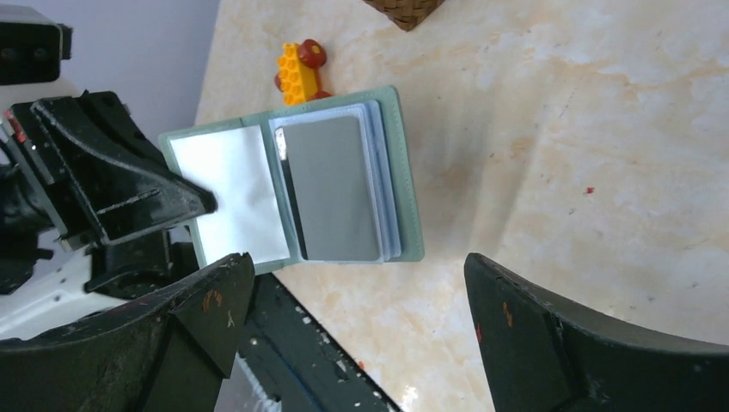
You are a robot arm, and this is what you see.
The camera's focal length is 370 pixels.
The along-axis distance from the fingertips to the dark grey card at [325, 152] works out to 3 inches.
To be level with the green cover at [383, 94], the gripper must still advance 4 inches.
